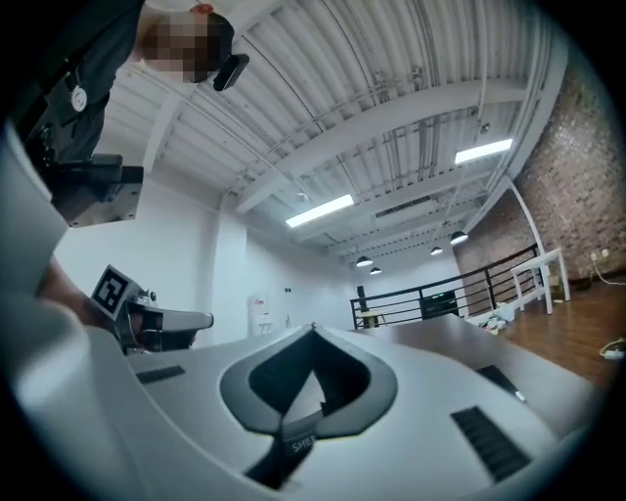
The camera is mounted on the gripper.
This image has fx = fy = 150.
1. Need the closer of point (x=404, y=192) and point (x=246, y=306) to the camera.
Point (x=246, y=306)
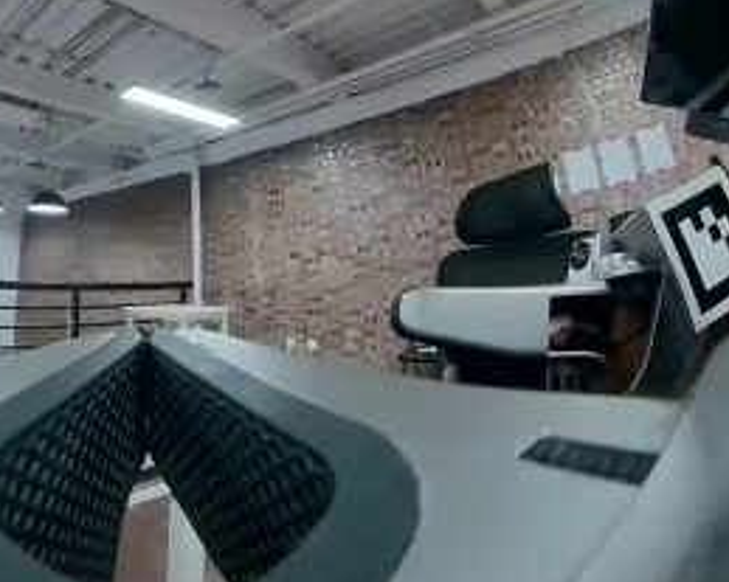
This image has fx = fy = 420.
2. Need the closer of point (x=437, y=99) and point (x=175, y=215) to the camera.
Point (x=437, y=99)
